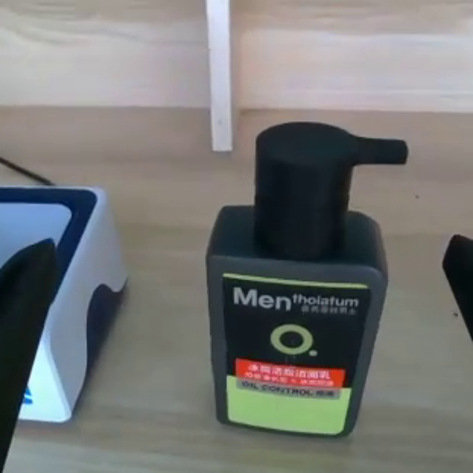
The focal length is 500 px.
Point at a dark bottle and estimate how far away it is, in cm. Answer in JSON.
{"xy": [297, 257], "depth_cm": 16.3}
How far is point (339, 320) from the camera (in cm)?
17.3
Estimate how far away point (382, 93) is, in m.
0.462
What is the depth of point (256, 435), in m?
0.219
